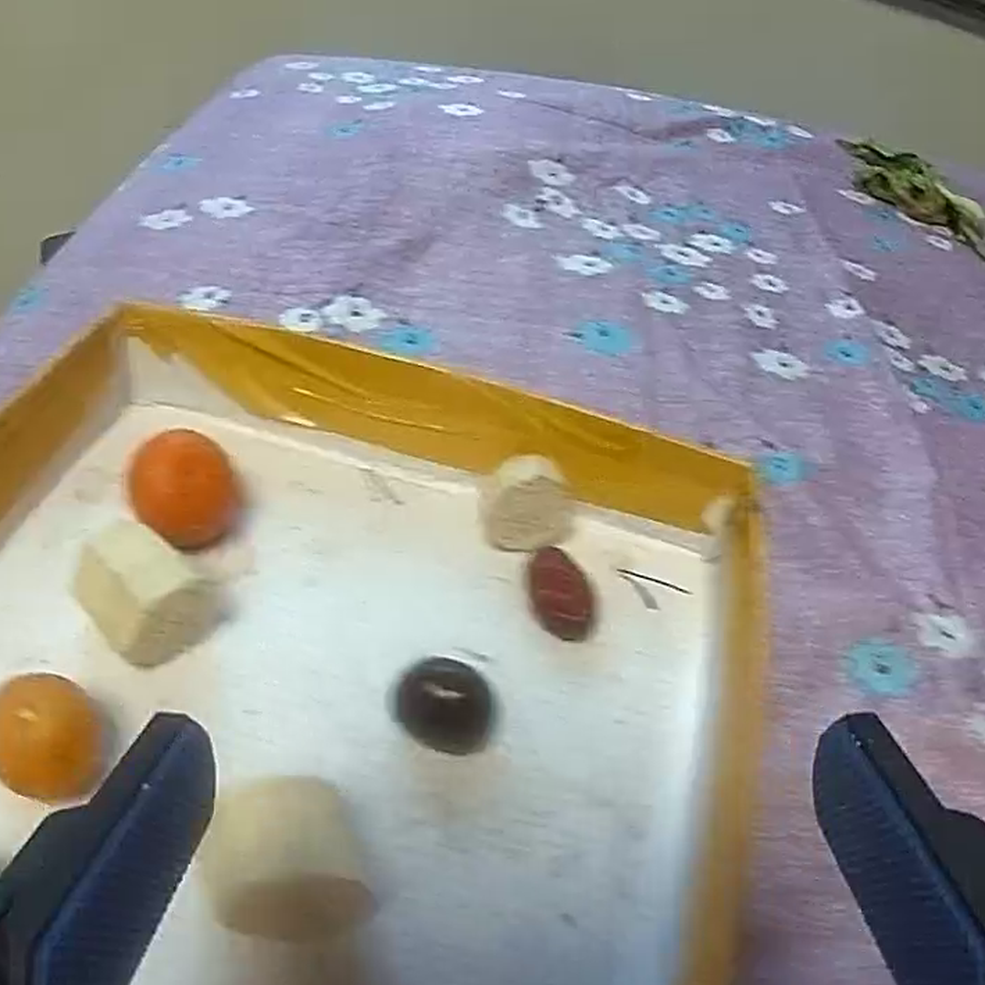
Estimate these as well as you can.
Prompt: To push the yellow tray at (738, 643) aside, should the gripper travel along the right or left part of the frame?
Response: right

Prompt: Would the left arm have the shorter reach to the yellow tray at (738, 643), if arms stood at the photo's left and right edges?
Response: no

